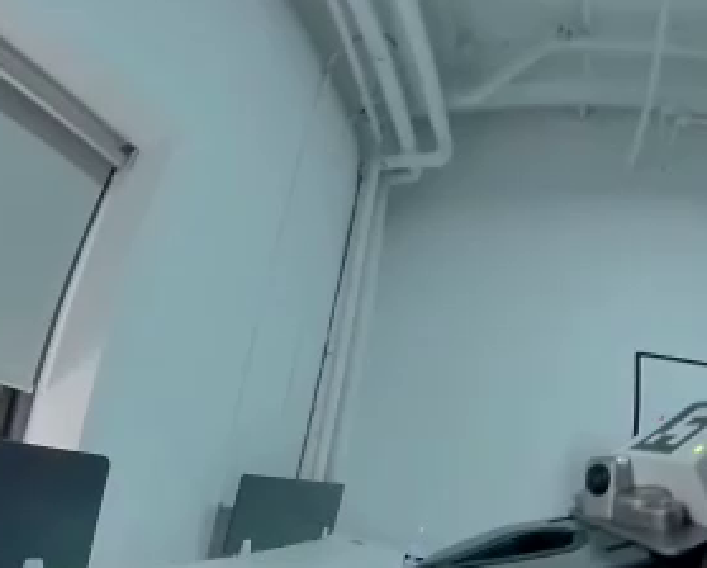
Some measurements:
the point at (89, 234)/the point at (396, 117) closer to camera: point at (89, 234)
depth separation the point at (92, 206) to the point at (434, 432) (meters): 0.78
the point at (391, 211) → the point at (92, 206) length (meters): 1.70
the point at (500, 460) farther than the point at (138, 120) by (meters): 0.63
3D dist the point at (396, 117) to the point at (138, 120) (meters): 1.40
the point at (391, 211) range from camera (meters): 2.31
